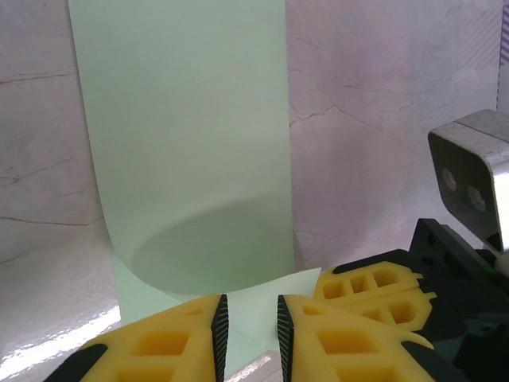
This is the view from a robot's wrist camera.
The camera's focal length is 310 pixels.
Should you shift left or right to be lined up with the sheet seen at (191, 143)?
Answer: left
How far above or below the gripper's pointing line does the sheet sit in the in-hand camera (mm)? Number only. Use signs: + is down.
Answer: -32
How far past the fingertips, in the pointing direction, is the sheet (mm)? Number only.
Answer: 63
